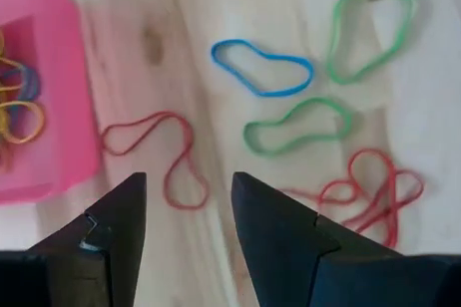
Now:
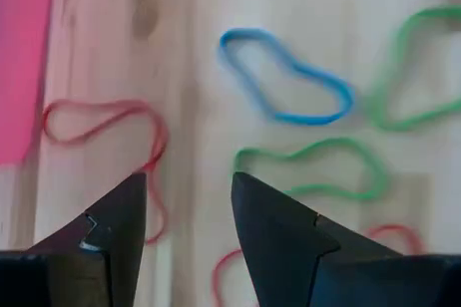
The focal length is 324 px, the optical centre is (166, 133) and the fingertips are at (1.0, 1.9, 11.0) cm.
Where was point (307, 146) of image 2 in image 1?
[291, 109]
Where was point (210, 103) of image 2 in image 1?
[215, 97]
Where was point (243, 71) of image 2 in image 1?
[232, 69]
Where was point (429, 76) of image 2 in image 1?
[364, 37]
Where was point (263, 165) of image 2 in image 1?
[265, 132]
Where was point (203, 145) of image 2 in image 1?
[219, 129]
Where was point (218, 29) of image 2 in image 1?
[207, 45]
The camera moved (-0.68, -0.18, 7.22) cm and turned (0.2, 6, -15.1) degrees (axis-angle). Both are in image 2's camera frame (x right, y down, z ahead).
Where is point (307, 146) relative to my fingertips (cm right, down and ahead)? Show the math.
In image 1: (291, 109)
Lens distortion: small
Without the rotation = (291, 109) rotated by (-0.2, -6, 15.1) degrees = (255, 139)
Parallax in x = 255 - 307 = -52 px
Pixels from centre = 255 - 166 = 89 px
Depth = (focal length * move right - pixels from centre * move ahead) / parallax = (324 * (-0.68) - 89 * 7.22) / (-52) = (-220.32 - 642.58) / (-52) = -862.9 / (-52) = 16.6 cm
Right of the camera = (x - centre x) * depth / focal length = (307 - 166) * 16.6 / 324 = 7.2 cm
Down from the camera = (y - centre y) * depth / focal length = (146 - 133) * 16.6 / 324 = 0.7 cm
From the fingertips = (right, down, depth) - fingertips = (7.2, 0.7, 16.6) - (1.0, 1.9, 11.0) = (6.2, -1.2, 5.6) cm
If I closed now, would that point be between the fingertips? no
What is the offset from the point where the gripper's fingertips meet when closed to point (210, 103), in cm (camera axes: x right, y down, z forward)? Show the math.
In image 1: (215, 97)
Lens distortion: small
Without the rotation = (215, 97) rotated by (-0.2, -6, 15.1) degrees = (189, 108)
Parallax in x = 189 - 210 = -21 px
Pixels from centre = 189 - 166 = 23 px
Depth = (focal length * move right - pixels from centre * move ahead) / parallax = (324 * (-0.68) - 23 * 7.22) / (-21) = (-220.32 - 166.06) / (-21) = -386.38 / (-21) = 18.4 cm
Right of the camera = (x - centre x) * depth / focal length = (210 - 166) * 18.4 / 324 = 2.5 cm
Down from the camera = (y - centre y) * depth / focal length = (103 - 133) * 18.4 / 324 = -1.7 cm
From the fingertips = (right, down, depth) - fingertips = (2.5, -1.7, 18.4) - (1.0, 1.9, 11.0) = (1.5, -3.6, 7.4) cm
If I closed now, would that point be between the fingertips? no
